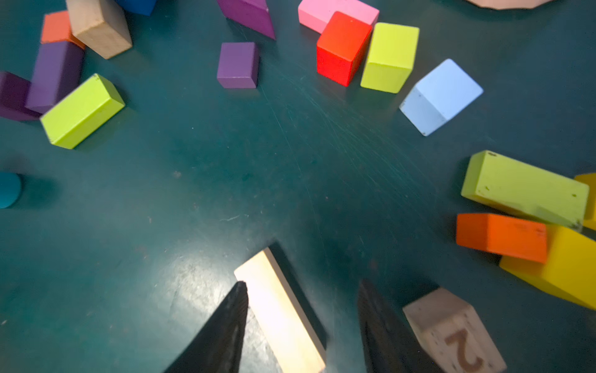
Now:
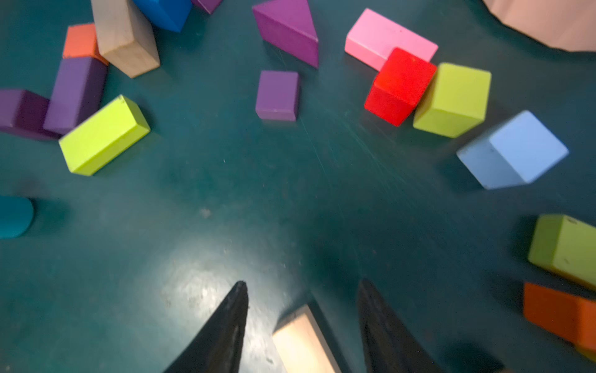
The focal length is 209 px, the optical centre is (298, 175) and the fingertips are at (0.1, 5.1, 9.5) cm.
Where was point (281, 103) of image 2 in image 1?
[240, 71]
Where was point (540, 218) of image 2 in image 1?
[471, 158]
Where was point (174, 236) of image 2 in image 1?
[149, 197]
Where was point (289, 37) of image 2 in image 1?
[245, 10]
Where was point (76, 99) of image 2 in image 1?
[54, 79]
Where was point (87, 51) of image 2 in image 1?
[63, 35]
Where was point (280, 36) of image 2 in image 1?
[237, 11]
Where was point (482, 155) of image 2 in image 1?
[415, 103]
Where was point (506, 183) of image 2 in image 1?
[436, 126]
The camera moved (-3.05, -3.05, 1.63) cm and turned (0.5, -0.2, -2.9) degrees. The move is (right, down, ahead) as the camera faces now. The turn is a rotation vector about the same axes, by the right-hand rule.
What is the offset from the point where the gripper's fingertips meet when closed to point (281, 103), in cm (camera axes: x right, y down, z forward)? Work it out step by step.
Same point in image 1: (240, 71)
Lens distortion: small
Without the rotation = (240, 71) rotated by (-0.5, 0.2, 2.9) degrees = (246, 71)
Shift in x = 246 - 281 = -35 px
Pixels from centre = 246 - 298 = -52 px
Depth = (focal length · move right - pixels from centre · move ahead) / shift = (209 · (-3.05) - (-52) · 1.63) / (-35) = (-637.45 - (-84.76)) / (-35) = -552.69 / (-35) = 15.8 cm
Right of the camera ≈ -1.3 cm
Down from the camera ≈ -5.0 cm
From the fingertips = (right, down, depth) - fingertips = (-1.3, -5.0, 15.8) - (0.1, 5.1, 9.5) = (-1.4, -10.1, 6.3) cm
Between the fingers? no
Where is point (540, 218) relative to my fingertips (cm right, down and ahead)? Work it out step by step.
Same point in image 1: (471, 158)
Lens distortion: small
Without the rotation = (471, 158) rotated by (-0.5, 0.2, 2.9) degrees = (473, 169)
Shift in x = 473 - 540 = -67 px
Pixels from centre = 473 - 298 = 175 px
Depth = (focal length · move right - pixels from centre · move ahead) / shift = (209 · (-3.05) - 175 · 1.63) / (-67) = (-637.45 - 285.25) / (-67) = -922.7 / (-67) = 13.8 cm
Right of the camera = (x - centre x) · depth / focal length = (540 - 298) · 13.8 / 209 = 16.0 cm
Down from the camera = (y - centre y) · depth / focal length = (218 - 175) · 13.8 / 209 = 2.8 cm
From the fingertips = (right, down, depth) - fingertips = (16.0, 2.8, 13.8) - (0.1, 5.1, 9.5) = (15.9, -2.3, 4.3) cm
Between the fingers? no
